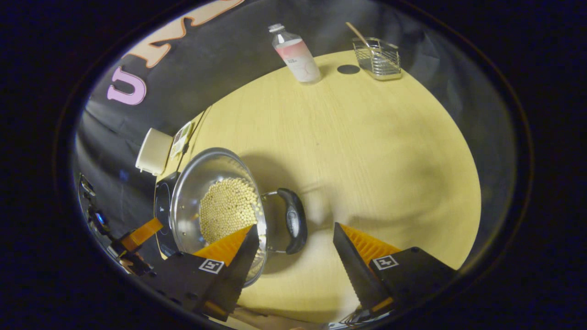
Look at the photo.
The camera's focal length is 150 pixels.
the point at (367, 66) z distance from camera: 8.1 in.
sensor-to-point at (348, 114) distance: 9.0 in.
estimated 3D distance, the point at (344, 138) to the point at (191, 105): 23.7 in.
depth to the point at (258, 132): 11.9 in.
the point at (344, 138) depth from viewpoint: 8.7 in.
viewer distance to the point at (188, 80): 12.4 in.
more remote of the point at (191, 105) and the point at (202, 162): The point at (191, 105).
